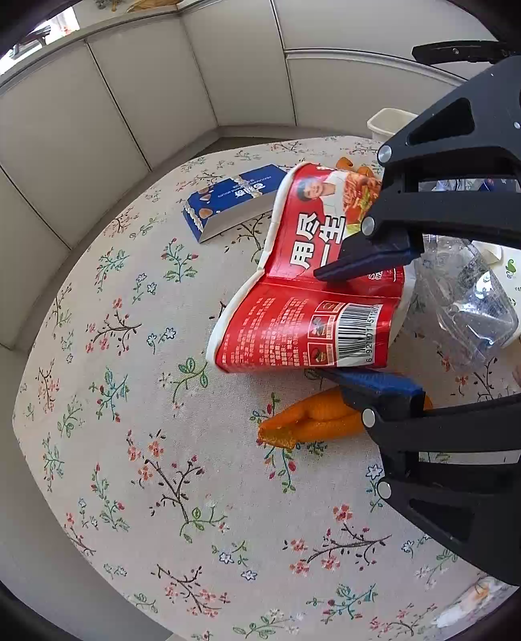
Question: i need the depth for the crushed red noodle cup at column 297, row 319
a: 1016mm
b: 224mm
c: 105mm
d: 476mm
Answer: c

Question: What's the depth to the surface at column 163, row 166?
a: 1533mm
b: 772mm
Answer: b

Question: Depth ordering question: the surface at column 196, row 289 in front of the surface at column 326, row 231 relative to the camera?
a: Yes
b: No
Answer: b

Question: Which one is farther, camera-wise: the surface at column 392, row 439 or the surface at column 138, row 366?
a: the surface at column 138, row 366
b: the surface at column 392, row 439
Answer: a

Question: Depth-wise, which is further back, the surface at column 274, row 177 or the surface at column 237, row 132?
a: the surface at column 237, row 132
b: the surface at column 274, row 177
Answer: a

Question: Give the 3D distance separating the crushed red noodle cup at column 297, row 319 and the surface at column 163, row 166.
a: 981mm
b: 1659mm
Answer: a

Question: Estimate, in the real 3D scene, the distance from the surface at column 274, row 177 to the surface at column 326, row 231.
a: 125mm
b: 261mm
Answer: a

